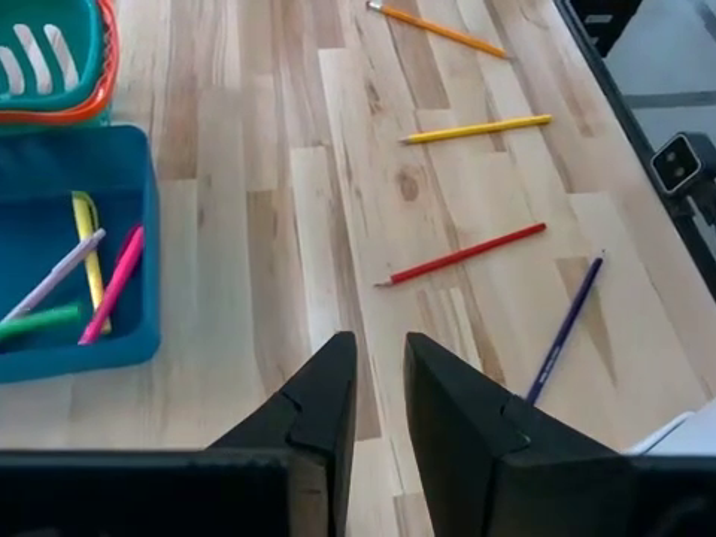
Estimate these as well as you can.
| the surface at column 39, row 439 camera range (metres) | 0.331 |
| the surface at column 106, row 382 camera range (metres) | 0.354 |
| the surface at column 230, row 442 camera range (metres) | 0.062 |
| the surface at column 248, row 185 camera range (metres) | 0.453 |
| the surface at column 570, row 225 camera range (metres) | 0.469 |
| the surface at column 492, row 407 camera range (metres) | 0.070 |
